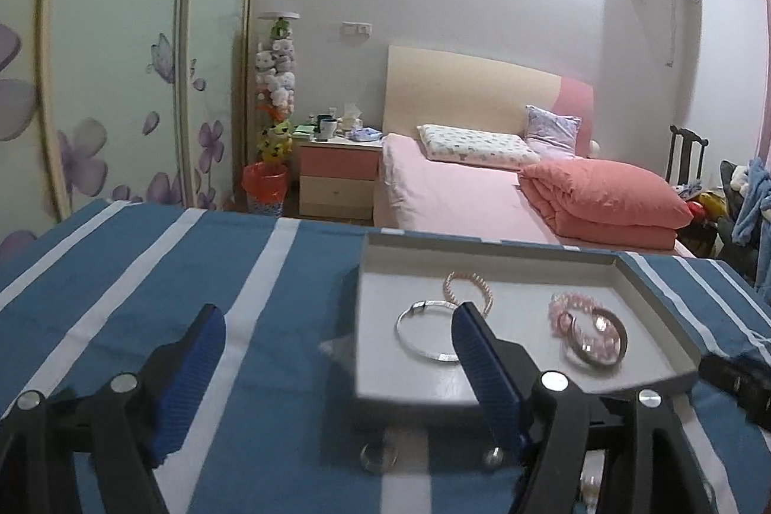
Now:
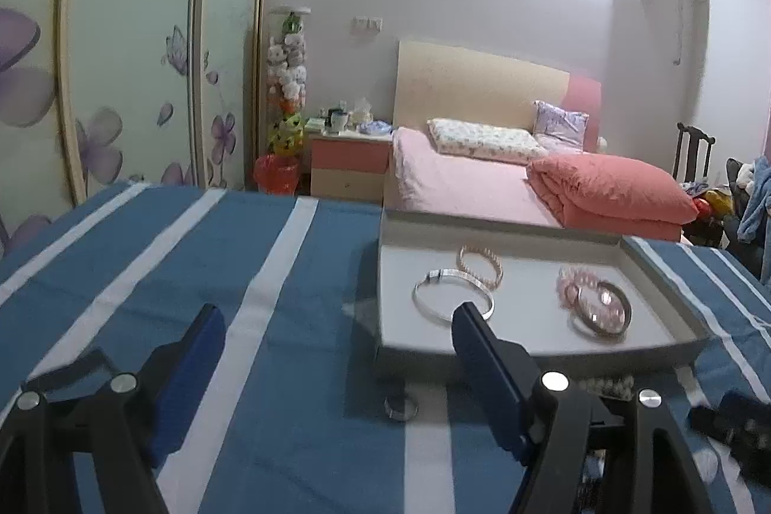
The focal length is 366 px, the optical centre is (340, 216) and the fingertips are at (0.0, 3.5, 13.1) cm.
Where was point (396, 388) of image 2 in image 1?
[374, 435]
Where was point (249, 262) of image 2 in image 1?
[225, 293]
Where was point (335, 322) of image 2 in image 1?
[311, 361]
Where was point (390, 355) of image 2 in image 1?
[367, 402]
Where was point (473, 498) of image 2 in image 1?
out of view
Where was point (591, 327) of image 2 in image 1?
[584, 359]
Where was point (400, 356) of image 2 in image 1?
[377, 403]
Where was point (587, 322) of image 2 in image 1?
[580, 353]
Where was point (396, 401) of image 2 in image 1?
[374, 451]
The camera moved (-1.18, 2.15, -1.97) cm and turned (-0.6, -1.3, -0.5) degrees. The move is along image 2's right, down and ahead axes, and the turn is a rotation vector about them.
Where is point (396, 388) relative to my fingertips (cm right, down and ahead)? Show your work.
In image 1: (374, 435)
Lens distortion: too large to triangulate
Estimated depth ≈ 21.5 cm
Right of the camera ≈ 3.7 cm
Down from the camera ≈ 11.0 cm
From the fingertips = (right, down, depth) − fingertips = (3.7, 11.0, 21.5) − (0.0, 3.5, 13.1) = (3.7, 7.5, 8.4) cm
Between the fingers? no
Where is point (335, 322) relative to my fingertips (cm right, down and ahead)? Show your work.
In image 1: (311, 361)
Lens distortion: too large to triangulate
Estimated depth ≈ 27.2 cm
Right of the camera ≈ -0.4 cm
Down from the camera ≈ 8.1 cm
From the fingertips = (right, down, depth) − fingertips = (-0.4, 8.1, 27.2) − (0.0, 3.5, 13.1) = (-0.4, 4.6, 14.1) cm
Between the fingers? no
